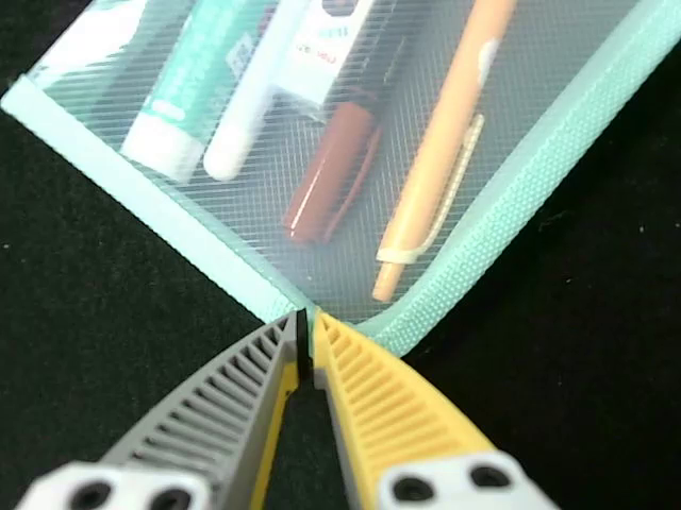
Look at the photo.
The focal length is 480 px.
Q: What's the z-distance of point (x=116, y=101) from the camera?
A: About 145 millimeters.
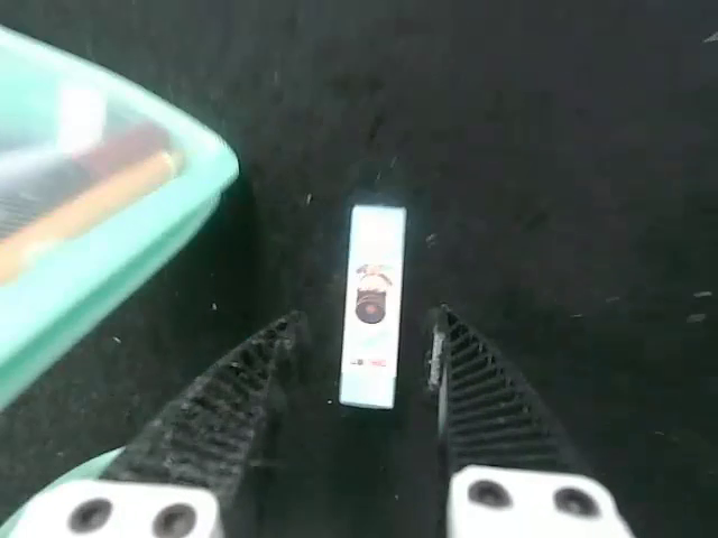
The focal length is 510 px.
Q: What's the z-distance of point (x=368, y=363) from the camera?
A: About 149 millimeters.
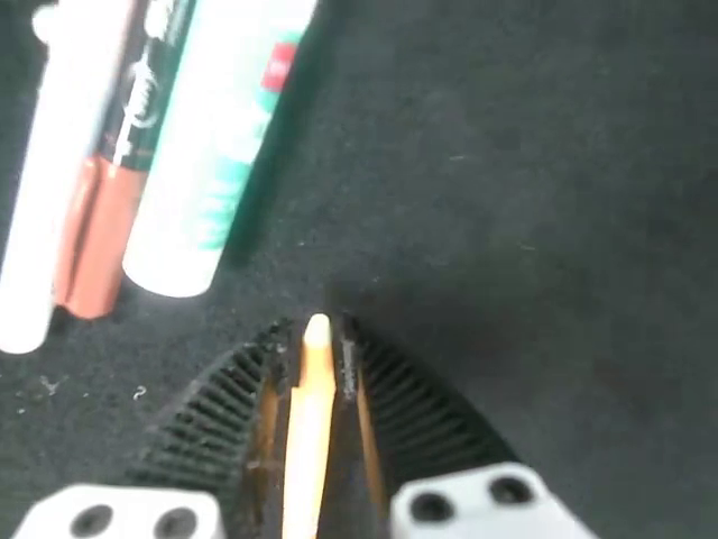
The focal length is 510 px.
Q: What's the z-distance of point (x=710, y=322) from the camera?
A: About 141 millimeters.
